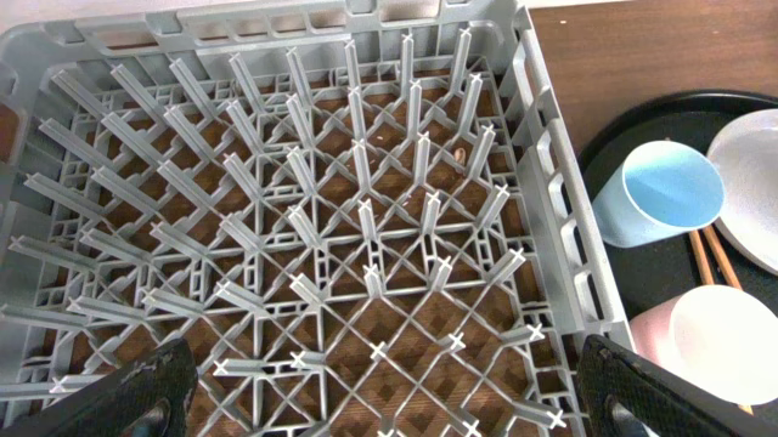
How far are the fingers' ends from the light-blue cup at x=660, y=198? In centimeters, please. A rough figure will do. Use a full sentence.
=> The distance from the fingertips to the light-blue cup at x=660, y=198 is 35 cm.
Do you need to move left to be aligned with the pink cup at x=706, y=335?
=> No.
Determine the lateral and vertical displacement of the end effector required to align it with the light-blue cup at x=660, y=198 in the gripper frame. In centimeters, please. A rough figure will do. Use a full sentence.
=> To line the gripper up with the light-blue cup at x=660, y=198 in its own frame, it should move 24 cm right and 6 cm down.
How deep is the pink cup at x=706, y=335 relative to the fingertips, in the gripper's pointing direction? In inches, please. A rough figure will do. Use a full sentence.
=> The approach-axis offset between the TCP and the pink cup at x=706, y=335 is 5 in.
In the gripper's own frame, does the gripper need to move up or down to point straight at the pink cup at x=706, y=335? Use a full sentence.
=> To aim directly at the pink cup at x=706, y=335, the end effector must shift, in its own frame, down.
